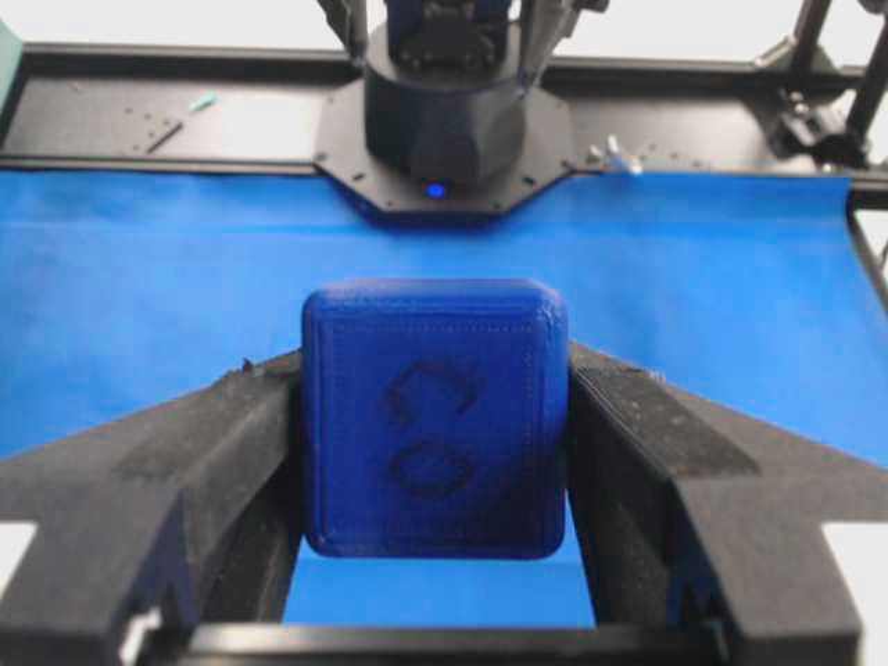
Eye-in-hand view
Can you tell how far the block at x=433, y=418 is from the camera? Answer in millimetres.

Approx. 130 millimetres

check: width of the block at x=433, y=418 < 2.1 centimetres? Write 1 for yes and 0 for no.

0

